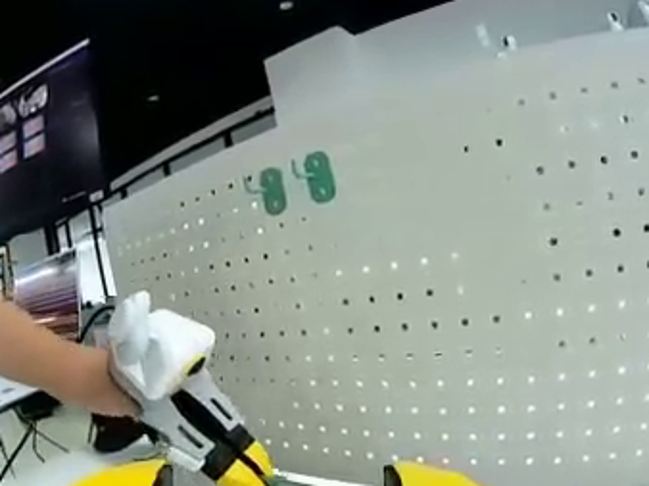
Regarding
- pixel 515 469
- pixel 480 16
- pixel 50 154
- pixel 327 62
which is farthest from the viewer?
pixel 327 62

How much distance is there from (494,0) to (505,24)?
20.2 centimetres

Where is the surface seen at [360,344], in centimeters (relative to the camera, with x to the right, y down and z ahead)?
(3.3, 8.9, 35.1)

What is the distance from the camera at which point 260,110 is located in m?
3.715

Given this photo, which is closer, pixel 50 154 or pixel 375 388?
pixel 375 388

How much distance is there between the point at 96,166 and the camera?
2.108 ft

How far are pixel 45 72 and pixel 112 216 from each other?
0.458 metres

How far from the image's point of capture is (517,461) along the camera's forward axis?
28.5cm

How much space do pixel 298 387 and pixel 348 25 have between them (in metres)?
3.062

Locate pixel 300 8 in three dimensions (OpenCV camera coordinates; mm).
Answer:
(-119, -1684, 2571)

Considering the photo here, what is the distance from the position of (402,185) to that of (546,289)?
13.7cm

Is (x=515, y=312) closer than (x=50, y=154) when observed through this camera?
Yes

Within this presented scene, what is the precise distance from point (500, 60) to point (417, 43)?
2787 mm

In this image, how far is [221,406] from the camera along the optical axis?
33.2cm

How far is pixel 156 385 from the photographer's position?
273 mm

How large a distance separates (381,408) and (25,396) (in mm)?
616

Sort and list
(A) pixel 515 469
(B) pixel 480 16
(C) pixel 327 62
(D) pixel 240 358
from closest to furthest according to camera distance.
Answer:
(A) pixel 515 469 → (D) pixel 240 358 → (B) pixel 480 16 → (C) pixel 327 62

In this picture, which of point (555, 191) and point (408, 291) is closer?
point (555, 191)

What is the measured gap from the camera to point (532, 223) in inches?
10.67

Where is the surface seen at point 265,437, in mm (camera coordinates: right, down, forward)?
(-62, 218, 419)

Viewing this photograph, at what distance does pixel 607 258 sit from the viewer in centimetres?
24.4

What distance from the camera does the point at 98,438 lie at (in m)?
0.531

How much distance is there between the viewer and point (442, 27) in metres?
2.556
